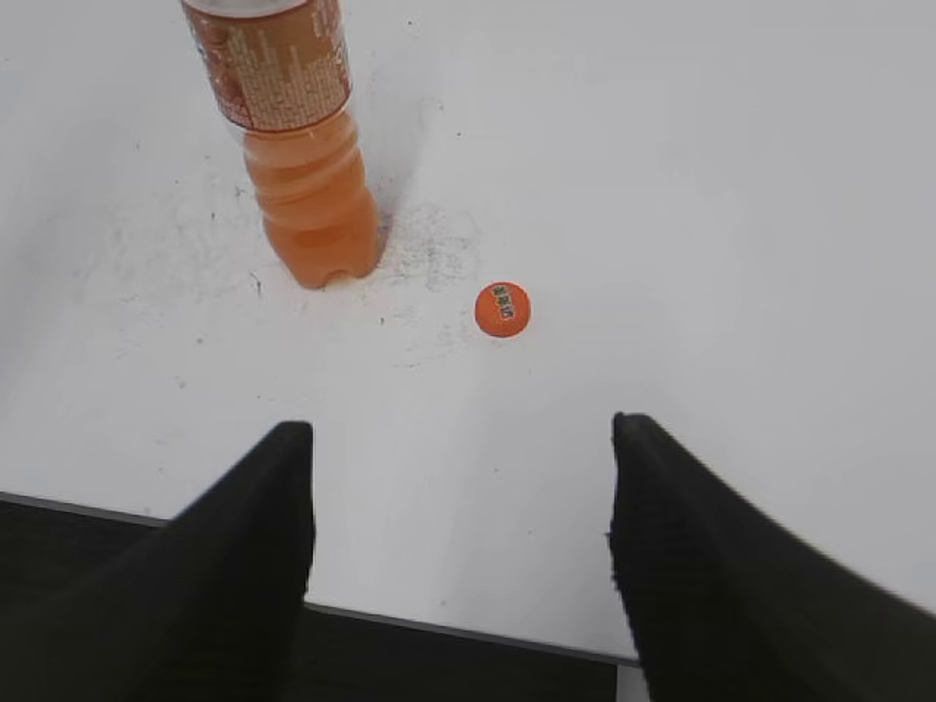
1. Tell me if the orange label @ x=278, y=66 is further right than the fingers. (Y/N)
N
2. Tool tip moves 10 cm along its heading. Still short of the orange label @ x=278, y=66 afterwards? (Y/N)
Y
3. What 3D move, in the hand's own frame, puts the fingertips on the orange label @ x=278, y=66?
6.6 cm to the left; 4.9 cm up; 19.0 cm forward
